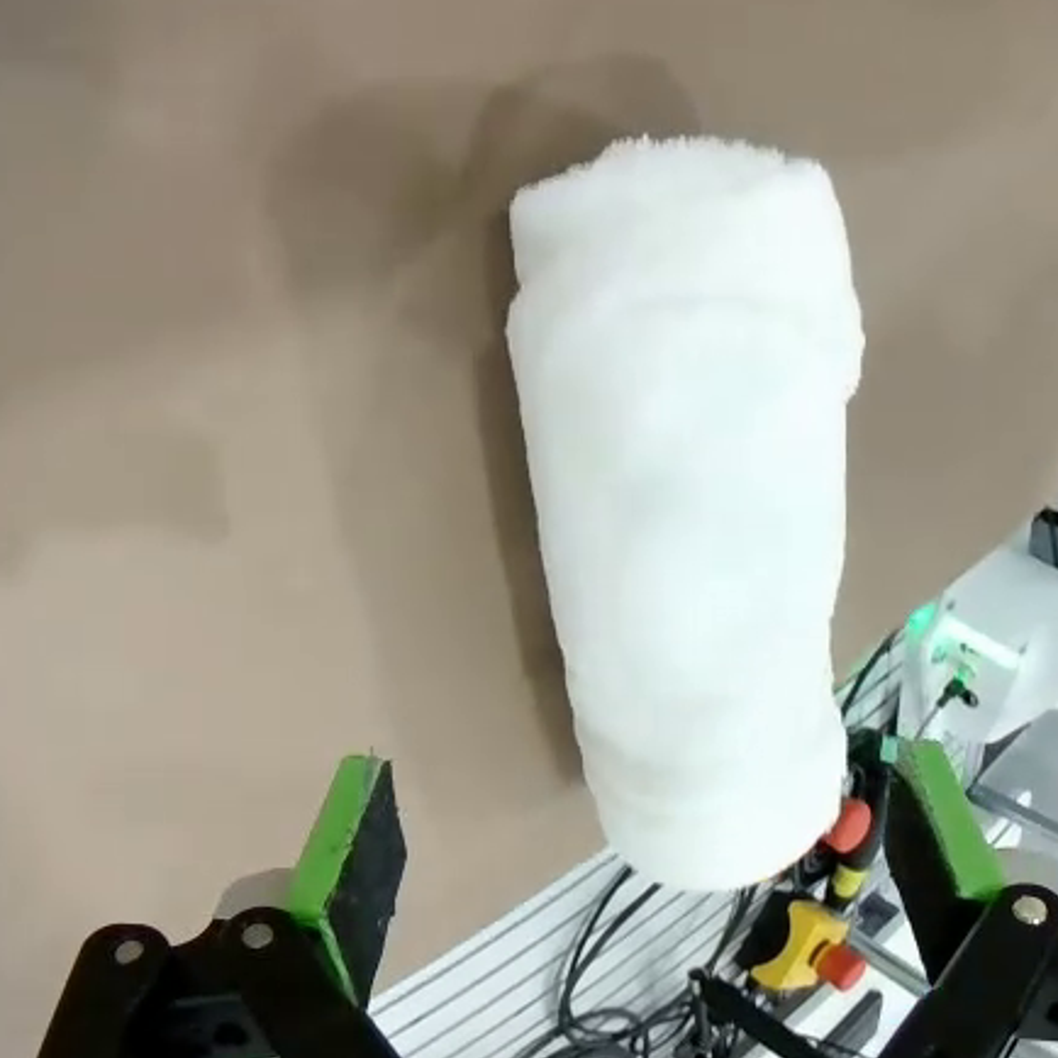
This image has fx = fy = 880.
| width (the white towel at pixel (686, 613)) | 80 millimetres |
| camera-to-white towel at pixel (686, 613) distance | 217 millimetres |
